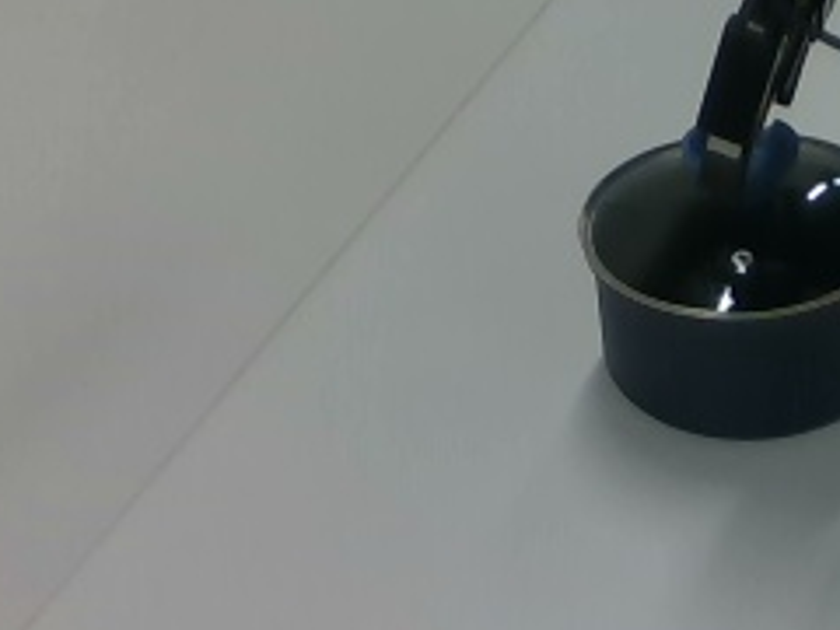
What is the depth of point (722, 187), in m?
1.023
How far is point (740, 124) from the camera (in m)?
0.979
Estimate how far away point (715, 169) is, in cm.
101.9
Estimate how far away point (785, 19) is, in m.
0.981
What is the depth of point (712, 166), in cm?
101.8
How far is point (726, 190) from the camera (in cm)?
102.6
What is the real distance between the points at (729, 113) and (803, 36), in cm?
5.1
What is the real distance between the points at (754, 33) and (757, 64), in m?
0.014
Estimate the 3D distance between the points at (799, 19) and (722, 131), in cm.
6.7
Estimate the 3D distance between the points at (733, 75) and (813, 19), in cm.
5.8
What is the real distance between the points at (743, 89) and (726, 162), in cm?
5.4
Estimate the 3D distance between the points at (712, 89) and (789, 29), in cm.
4.8
